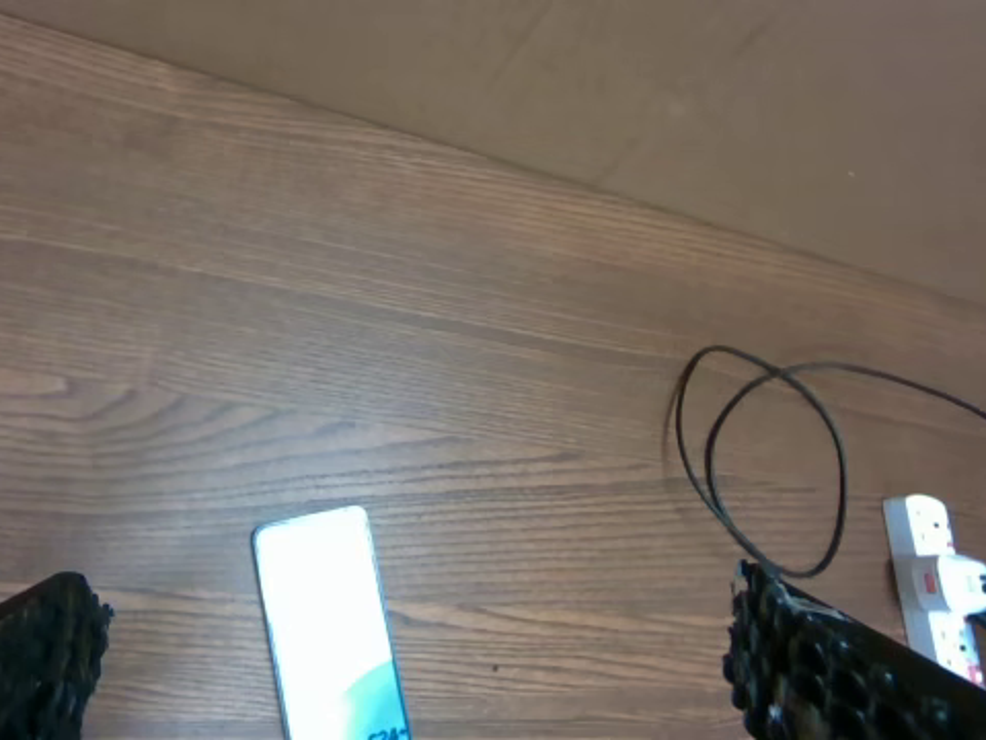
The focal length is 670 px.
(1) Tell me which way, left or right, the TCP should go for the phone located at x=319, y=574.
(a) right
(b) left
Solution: (b) left
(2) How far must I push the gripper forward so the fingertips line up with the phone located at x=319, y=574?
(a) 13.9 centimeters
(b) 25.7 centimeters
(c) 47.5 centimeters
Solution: (b) 25.7 centimeters
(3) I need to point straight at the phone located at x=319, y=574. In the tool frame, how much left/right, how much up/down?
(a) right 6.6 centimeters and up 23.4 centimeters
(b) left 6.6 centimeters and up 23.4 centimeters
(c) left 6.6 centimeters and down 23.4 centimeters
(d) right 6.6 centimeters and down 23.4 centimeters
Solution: (c) left 6.6 centimeters and down 23.4 centimeters
